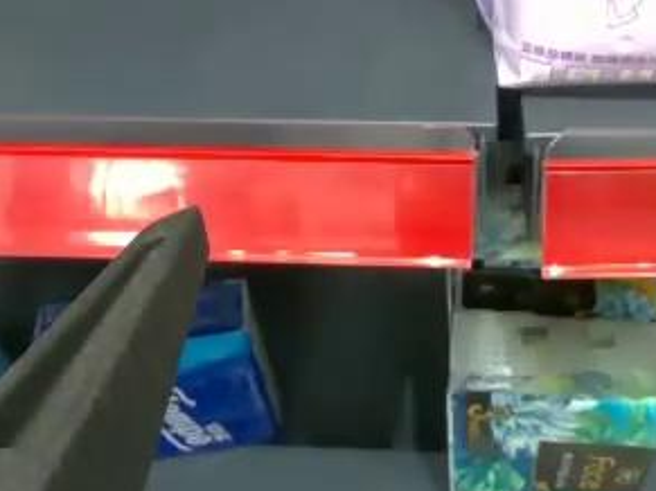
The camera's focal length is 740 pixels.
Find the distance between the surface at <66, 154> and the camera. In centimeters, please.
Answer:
26 centimeters, roughly.
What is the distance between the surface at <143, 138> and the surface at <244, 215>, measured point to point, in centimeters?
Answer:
Looks like 4 centimeters.
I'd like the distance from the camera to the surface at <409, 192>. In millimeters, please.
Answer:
Depth: 246 millimeters.
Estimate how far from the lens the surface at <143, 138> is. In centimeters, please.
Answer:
The depth is 26 centimeters.
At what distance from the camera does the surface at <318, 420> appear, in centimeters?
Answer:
It's roughly 65 centimeters from the lens.
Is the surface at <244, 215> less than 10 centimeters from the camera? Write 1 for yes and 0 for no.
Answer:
0
